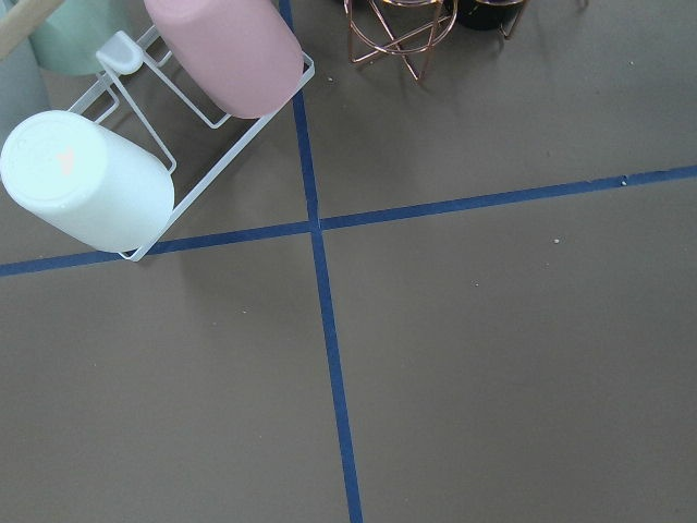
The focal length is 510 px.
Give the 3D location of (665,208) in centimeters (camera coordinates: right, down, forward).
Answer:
(26.6, -4.7, 42.4)

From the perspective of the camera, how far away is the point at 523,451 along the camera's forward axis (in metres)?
0.399

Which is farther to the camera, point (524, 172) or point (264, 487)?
point (524, 172)

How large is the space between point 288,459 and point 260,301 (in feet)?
0.416

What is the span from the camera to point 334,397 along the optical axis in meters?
0.405

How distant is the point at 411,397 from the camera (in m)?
0.405

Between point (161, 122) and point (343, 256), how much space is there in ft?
0.641

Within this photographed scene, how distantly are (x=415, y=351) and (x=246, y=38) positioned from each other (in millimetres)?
259

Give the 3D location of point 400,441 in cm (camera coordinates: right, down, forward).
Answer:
(4.0, 14.0, 40.1)

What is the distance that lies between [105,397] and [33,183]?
0.687ft

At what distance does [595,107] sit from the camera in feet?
1.432

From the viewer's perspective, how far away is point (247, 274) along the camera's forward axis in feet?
1.374

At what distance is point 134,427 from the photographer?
403 millimetres

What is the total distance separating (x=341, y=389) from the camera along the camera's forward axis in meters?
0.406

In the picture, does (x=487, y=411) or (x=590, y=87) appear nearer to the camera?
(x=487, y=411)

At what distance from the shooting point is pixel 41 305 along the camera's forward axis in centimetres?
41.6

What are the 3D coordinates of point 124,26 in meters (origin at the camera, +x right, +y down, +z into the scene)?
(-0.157, -0.166, 0.353)

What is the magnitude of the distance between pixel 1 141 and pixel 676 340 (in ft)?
1.694

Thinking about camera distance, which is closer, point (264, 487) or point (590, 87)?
point (264, 487)

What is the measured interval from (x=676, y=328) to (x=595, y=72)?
0.747 ft

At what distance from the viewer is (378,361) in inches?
16.10
